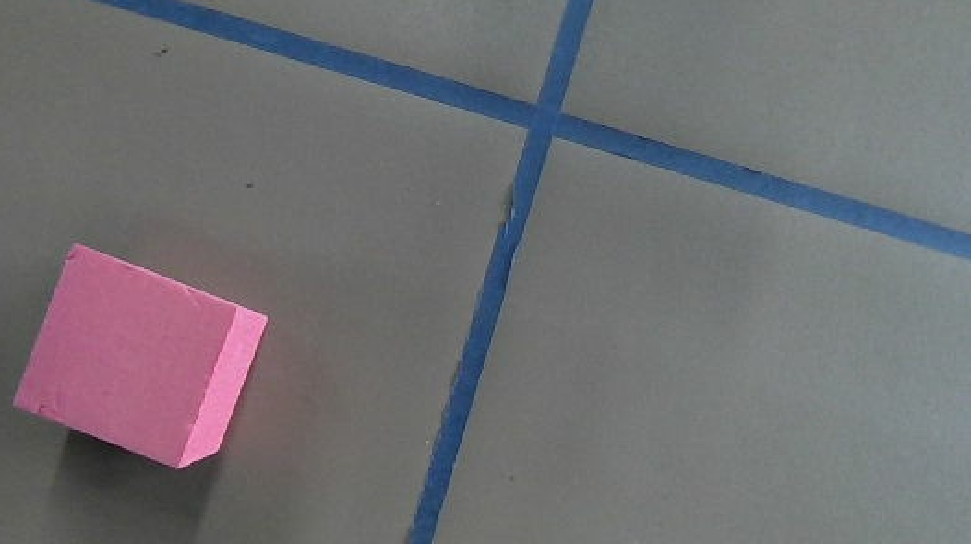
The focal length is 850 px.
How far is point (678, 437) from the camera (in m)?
0.357
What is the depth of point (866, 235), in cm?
35.5
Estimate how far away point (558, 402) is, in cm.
35.6
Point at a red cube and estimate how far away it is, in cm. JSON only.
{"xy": [139, 353], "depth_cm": 28.2}
